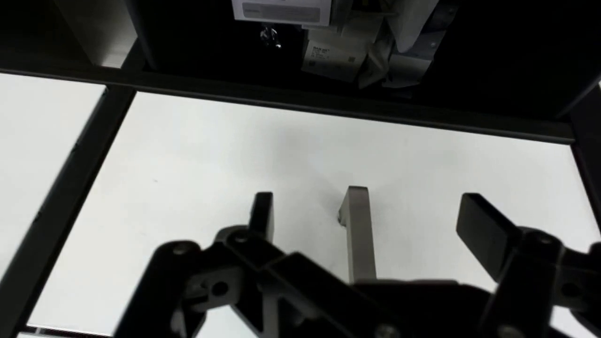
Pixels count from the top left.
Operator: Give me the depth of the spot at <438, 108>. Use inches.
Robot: 10.5
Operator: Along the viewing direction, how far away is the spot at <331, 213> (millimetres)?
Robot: 220
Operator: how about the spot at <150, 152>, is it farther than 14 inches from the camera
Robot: no
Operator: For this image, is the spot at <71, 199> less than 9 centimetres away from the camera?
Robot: no
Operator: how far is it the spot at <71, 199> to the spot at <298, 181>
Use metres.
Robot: 0.141
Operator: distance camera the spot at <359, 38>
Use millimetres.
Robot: 497
